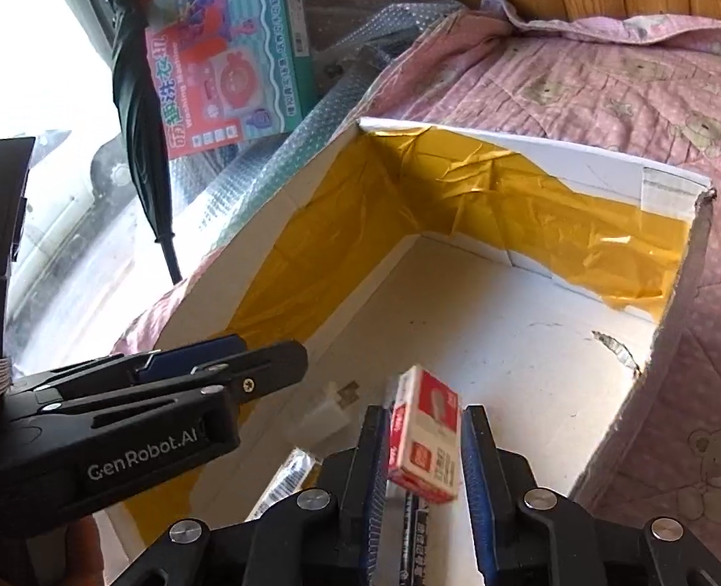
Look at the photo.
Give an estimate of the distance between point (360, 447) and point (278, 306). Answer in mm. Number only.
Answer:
197
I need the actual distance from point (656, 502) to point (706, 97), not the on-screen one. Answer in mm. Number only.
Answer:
381
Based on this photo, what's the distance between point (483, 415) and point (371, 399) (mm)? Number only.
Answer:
174
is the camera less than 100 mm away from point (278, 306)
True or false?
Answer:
false
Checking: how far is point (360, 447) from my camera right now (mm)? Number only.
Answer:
99
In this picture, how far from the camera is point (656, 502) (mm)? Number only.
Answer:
157
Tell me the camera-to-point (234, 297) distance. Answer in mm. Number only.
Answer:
261
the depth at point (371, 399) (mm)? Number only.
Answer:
279
